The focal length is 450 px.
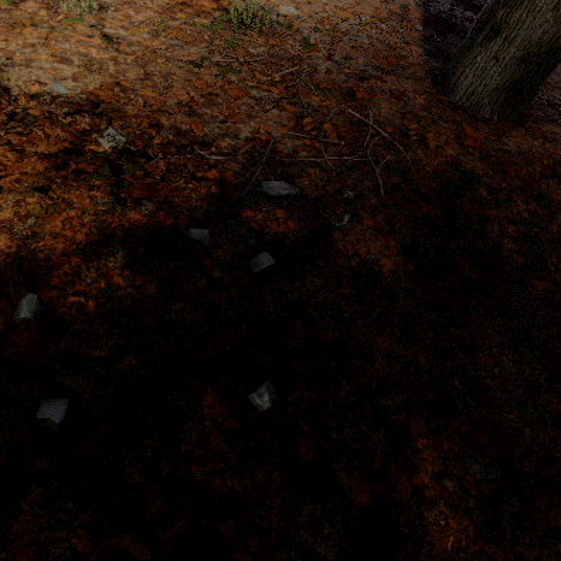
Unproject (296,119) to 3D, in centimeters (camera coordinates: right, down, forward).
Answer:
(7, -76, 206)

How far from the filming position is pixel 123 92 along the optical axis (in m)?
1.86

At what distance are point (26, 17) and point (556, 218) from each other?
8.57 ft

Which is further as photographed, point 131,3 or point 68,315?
point 131,3

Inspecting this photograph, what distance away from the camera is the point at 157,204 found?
152cm

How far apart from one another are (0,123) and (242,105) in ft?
3.19

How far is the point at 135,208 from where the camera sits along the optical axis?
1.48 metres

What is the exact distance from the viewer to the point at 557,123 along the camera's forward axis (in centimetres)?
282

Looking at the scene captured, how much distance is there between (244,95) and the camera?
6.71 ft

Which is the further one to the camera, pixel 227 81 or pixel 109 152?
pixel 227 81

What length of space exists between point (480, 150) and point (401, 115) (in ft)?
1.45

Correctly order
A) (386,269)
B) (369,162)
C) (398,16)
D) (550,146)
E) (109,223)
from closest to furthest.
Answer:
(109,223)
(386,269)
(369,162)
(550,146)
(398,16)

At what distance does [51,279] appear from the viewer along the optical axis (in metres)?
1.25

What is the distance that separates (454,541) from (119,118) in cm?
172

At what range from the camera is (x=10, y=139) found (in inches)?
61.5

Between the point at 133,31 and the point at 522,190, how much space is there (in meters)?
2.14

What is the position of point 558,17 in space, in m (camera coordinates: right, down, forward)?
(1.43, -1.36, 2.26)

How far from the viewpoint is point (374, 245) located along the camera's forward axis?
1.62 meters

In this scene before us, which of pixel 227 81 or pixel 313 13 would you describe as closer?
pixel 227 81

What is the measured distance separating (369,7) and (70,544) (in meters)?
4.35

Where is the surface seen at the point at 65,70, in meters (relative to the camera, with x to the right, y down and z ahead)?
(-0.93, -0.92, 1.89)

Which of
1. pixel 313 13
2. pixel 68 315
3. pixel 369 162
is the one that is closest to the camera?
pixel 68 315

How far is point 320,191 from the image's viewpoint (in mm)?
1740
